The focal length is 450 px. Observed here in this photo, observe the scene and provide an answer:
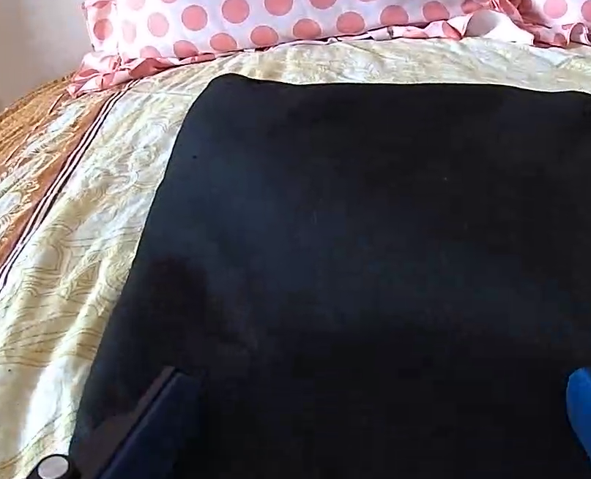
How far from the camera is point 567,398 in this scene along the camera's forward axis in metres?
0.09

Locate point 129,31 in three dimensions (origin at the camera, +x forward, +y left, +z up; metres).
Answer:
(0.449, 0.198, 0.232)

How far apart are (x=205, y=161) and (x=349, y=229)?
0.08m

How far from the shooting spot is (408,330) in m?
0.12

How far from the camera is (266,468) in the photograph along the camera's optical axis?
0.10 m

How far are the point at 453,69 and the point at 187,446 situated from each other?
1.107 ft

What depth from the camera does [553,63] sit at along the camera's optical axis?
33.7cm

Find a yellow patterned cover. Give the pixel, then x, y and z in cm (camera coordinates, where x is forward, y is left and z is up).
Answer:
[40,238], at (22.7, 14.6, 0.1)

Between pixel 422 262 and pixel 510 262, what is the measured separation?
27 millimetres

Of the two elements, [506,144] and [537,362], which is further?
[506,144]

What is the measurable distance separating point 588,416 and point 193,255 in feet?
0.44

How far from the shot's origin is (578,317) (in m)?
0.11

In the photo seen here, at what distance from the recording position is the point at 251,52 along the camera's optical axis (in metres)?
0.44

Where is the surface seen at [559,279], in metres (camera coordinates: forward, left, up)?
(0.115, -0.077, -0.012)

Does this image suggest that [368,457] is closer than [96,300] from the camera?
Yes

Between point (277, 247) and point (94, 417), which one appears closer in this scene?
point (94, 417)

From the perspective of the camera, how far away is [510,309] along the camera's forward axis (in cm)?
11.4

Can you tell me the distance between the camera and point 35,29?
0.56 metres
